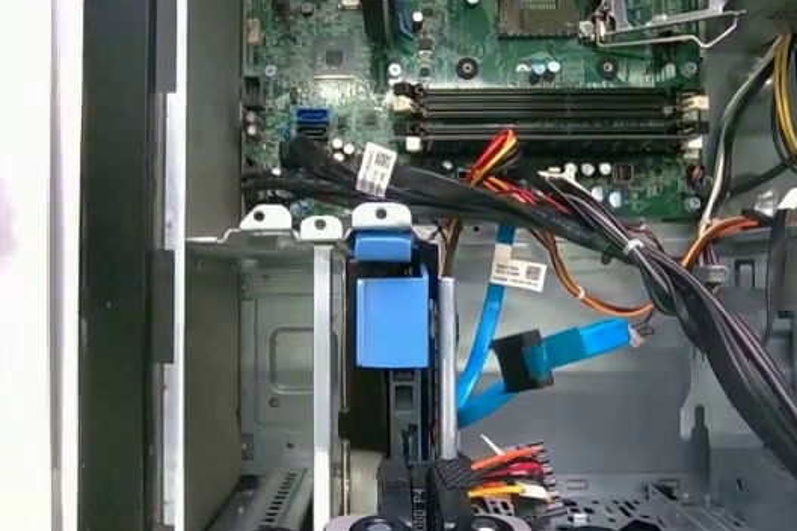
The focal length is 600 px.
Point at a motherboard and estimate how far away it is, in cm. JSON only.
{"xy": [418, 17], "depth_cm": 30.9}
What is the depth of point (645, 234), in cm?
32.1
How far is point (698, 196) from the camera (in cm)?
31.3
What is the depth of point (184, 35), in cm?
16.9
